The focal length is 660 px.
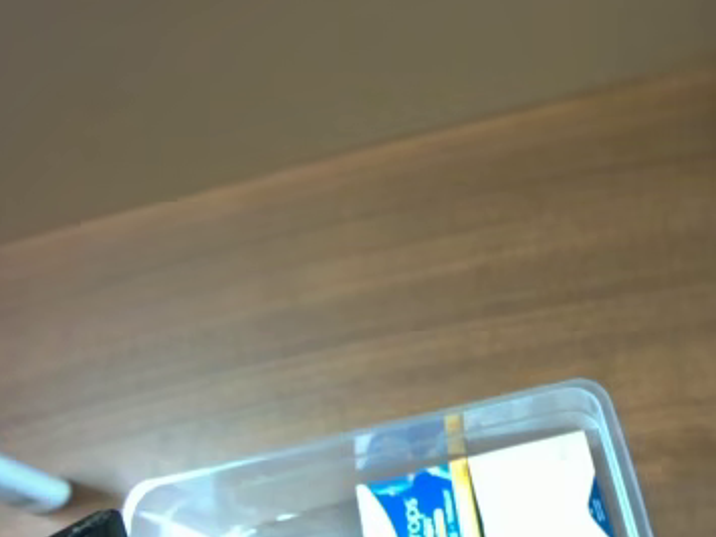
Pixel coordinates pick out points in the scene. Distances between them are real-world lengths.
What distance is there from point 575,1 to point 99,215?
55.9cm

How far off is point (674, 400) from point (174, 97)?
0.517 meters

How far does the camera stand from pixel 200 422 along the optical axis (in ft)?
1.904

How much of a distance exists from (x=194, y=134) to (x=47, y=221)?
0.767 ft

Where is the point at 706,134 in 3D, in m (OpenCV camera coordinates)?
(0.311, -0.121, 0.549)

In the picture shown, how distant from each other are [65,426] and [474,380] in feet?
1.257

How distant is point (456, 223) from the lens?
1.967ft

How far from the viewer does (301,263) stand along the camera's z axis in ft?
2.108

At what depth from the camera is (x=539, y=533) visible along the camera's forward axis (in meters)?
0.378

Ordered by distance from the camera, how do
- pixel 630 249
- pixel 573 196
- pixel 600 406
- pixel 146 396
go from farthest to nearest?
pixel 146 396 → pixel 573 196 → pixel 630 249 → pixel 600 406

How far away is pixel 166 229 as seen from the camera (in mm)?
744

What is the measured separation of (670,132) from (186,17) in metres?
0.432

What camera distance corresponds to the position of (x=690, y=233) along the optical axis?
50.1cm

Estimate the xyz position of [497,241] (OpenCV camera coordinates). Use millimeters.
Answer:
(124, -24, 570)

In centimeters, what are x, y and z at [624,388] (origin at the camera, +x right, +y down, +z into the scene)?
(19.5, 8.8, 45.2)

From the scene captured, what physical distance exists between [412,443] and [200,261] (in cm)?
35.6

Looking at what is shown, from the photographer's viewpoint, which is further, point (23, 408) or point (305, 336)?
point (23, 408)

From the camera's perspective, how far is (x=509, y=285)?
539 mm

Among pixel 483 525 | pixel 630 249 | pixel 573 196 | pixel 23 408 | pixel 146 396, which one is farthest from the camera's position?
pixel 23 408

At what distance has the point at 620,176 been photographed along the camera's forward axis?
0.560 metres

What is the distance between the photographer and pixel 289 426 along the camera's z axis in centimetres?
54.4

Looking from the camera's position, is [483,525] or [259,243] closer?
[483,525]

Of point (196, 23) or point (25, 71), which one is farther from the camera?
point (25, 71)
